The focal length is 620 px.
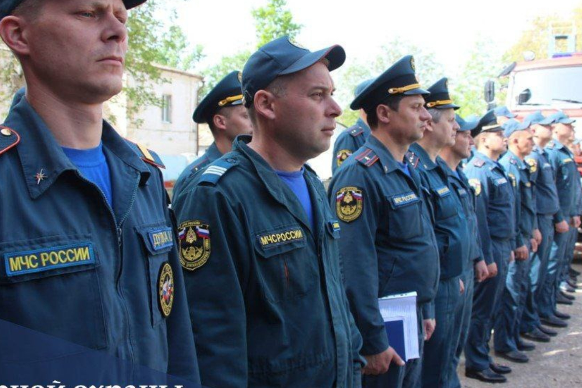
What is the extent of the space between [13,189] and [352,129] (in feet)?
14.2

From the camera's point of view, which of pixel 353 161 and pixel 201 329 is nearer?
pixel 201 329

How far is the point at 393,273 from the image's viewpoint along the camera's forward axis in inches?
125

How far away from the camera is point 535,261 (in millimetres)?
7045

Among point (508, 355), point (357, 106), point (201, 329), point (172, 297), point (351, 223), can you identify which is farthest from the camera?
point (508, 355)

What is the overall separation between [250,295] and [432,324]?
163 cm

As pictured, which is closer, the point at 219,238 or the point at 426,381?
the point at 219,238

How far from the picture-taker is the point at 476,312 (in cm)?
539

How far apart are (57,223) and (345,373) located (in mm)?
1261

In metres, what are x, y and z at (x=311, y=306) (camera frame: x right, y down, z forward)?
(0.07, 0.38, 2.14)

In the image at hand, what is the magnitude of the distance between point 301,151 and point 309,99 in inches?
8.0

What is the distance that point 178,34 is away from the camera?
17183mm

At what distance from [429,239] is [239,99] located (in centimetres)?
180

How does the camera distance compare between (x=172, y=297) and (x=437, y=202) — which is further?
(x=437, y=202)

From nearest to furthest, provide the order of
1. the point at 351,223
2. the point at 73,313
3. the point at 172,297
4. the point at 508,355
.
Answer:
the point at 73,313
the point at 172,297
the point at 351,223
the point at 508,355

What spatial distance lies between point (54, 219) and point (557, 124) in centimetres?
819

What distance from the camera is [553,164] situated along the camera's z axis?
7.86 meters

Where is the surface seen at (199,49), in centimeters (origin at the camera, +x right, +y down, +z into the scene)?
(-843, -1334, 5648)

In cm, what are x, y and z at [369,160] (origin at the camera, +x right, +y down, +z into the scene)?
(41, -18, 323)

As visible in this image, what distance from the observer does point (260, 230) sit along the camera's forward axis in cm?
210

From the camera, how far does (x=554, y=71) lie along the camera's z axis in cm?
962

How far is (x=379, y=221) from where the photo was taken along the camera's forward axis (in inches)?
125

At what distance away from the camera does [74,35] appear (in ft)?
4.74
